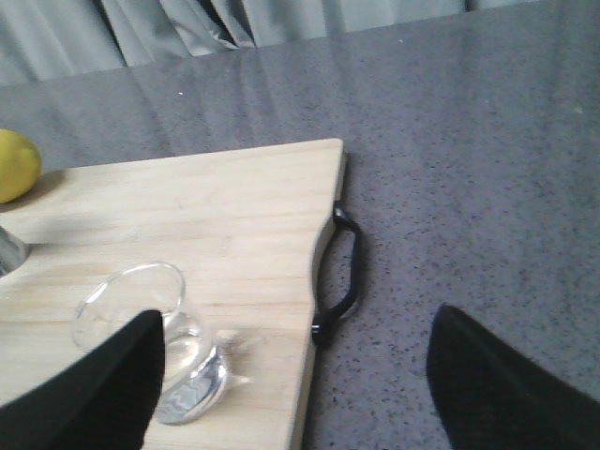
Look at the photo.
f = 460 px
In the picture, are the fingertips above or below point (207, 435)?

The fingertips appear above point (207, 435) in the picture.

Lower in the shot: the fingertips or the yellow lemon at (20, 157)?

The fingertips are lower in the shot.

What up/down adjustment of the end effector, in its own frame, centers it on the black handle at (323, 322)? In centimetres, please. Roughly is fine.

The up/down offset of the black handle at (323, 322) from the tool axis, in the gripper frame, is 7 centimeters down.

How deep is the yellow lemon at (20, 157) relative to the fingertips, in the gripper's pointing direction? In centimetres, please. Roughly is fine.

In the pointing direction, the distance still to close between the jaws and the yellow lemon at (20, 157) is 30 centimeters.

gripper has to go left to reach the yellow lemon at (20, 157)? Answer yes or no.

Yes.

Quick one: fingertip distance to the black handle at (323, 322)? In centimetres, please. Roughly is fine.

The black handle at (323, 322) is located 13 centimeters from the end effector's fingertips.

